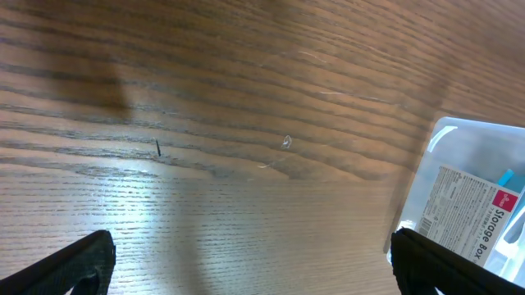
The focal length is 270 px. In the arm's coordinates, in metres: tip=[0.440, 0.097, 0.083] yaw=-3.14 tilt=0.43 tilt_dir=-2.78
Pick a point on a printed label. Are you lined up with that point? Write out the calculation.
Printed label: pixel (471, 204)
Spot straight below the gripper: (207, 158)
Gap right in the image ≈ 0.192 m
Gap up in the image ≈ -0.042 m
Image right, in the arm's axes = (cos(yaw), sin(yaw)) = (cos(-3.14), sin(-3.14)) = (-1.000, -0.002)
Image up, in the arm's axes = (-sin(yaw), cos(yaw)) = (0.002, -1.000)
Move = gap right × image right + gap up × image up = 0.192 × (-1.000, -0.002) + (-0.042) × (0.002, -1.000) = (-0.192, 0.042) m
New position = tip + move = (0.440, 0.097) + (-0.192, 0.042) = (0.248, 0.139) m
Distance to move = √((-0.192)² + 0.042²) = 0.197 m
Lined up (within 0.02 m)? 0.197 ≥ 0.02, so no
